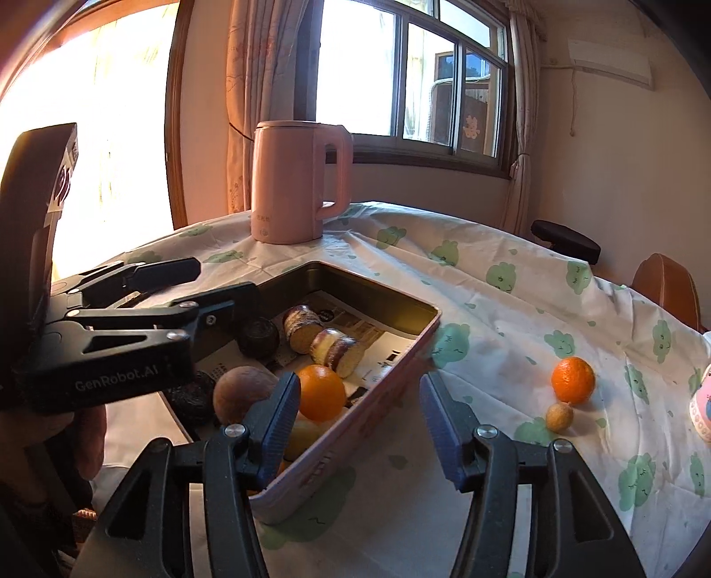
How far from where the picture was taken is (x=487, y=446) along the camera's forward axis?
0.218 ft

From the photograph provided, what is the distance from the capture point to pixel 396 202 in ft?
4.678

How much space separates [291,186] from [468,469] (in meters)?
0.440

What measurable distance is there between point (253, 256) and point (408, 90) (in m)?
1.484

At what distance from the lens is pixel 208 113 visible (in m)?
0.719

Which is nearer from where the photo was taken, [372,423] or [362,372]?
[372,423]

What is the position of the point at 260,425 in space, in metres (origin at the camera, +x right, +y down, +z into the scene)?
(-0.032, 0.039, 0.079)

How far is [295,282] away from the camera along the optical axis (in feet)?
0.895

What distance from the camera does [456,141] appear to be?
59.01 inches

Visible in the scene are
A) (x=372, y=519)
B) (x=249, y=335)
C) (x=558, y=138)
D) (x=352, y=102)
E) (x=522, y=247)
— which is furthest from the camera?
(x=558, y=138)

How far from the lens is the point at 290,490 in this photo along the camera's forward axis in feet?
0.340

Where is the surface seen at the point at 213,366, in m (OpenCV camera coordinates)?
(-0.123, 0.051, 0.205)

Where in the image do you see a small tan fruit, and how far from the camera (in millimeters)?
(559,417), 150 millimeters

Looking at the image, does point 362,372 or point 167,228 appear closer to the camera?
point 362,372

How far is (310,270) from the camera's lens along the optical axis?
285 mm

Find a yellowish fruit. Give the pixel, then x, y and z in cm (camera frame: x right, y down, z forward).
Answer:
(307,434), at (-2.9, 7.3, 14.2)

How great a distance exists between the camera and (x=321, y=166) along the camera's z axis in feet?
1.350

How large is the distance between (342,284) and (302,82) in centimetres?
111.7

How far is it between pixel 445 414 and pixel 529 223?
266.8cm
